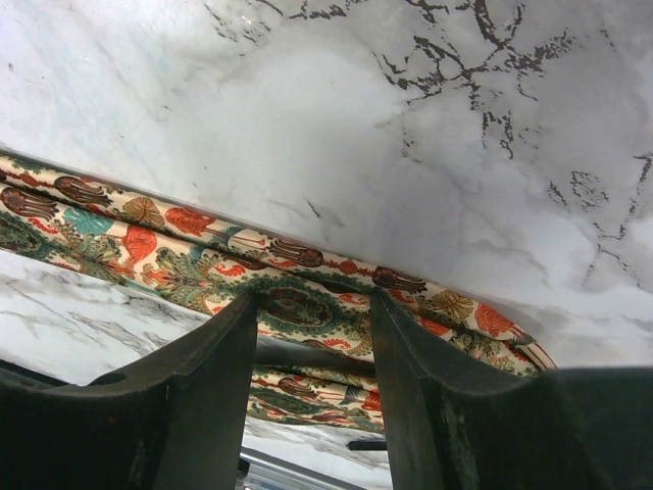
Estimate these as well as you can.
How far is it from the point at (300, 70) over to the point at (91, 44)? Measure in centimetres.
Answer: 5.5 centimetres
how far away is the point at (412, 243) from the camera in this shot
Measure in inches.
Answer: 5.1 inches
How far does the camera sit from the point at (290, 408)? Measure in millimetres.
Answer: 192 millimetres
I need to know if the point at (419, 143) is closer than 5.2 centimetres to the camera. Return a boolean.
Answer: false
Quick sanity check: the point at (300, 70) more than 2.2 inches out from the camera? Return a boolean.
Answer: true
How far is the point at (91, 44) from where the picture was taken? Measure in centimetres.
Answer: 10.1 centimetres
